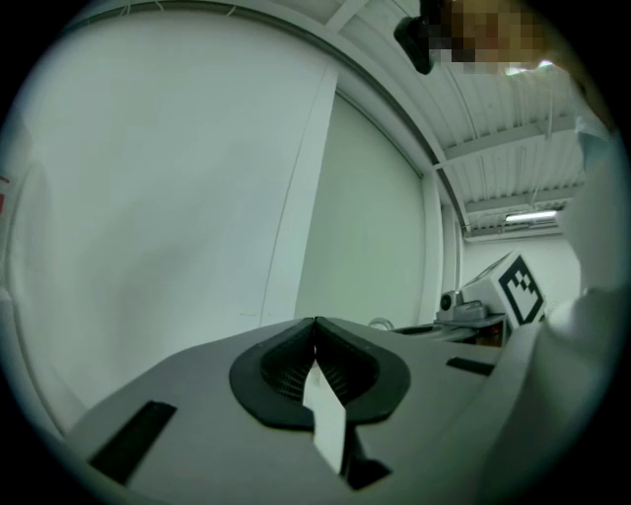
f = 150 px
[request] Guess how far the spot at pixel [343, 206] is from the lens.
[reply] about 29.0 inches
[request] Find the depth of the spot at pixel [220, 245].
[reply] about 12.5 inches
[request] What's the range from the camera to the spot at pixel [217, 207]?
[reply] about 12.5 inches
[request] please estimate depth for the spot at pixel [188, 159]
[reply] about 10.8 inches
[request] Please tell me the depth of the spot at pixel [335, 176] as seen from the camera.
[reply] about 28.7 inches
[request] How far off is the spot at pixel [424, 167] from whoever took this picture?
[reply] about 55.9 inches
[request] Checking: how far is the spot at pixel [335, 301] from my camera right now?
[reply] about 26.4 inches
